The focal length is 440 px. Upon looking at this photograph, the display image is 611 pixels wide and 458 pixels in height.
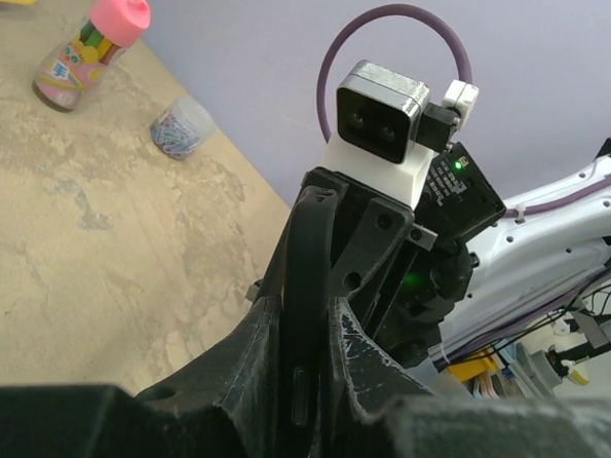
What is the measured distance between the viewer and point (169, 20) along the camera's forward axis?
0.683 metres

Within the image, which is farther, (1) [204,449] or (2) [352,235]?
(2) [352,235]

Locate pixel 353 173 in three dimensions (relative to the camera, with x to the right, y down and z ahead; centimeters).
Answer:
(2.7, -3.1, 24.1)

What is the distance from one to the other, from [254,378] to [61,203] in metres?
0.352

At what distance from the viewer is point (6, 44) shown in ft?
1.426

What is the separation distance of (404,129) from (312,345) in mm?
134

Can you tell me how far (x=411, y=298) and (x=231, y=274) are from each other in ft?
0.747

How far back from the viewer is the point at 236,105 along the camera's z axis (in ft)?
2.349

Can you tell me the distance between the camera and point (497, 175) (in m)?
0.680

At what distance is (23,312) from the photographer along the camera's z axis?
29.5 centimetres

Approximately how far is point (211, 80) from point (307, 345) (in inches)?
26.33

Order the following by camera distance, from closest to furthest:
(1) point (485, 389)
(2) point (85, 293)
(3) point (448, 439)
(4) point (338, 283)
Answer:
1. (3) point (448, 439)
2. (4) point (338, 283)
3. (2) point (85, 293)
4. (1) point (485, 389)

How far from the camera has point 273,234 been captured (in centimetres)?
63.5

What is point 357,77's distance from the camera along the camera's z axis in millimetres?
213

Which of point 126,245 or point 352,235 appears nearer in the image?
point 352,235

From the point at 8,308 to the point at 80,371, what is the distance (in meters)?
0.061

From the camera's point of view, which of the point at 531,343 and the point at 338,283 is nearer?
the point at 338,283

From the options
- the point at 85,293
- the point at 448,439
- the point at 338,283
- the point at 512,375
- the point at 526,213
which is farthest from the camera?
the point at 512,375

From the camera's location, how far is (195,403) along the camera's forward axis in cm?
6.6

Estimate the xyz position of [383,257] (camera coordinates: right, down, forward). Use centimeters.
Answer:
(3.8, 1.4, 21.1)

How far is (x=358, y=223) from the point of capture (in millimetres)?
218

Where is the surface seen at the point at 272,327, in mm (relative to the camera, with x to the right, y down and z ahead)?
(-8, 25, 113)

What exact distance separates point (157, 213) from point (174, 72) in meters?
0.345
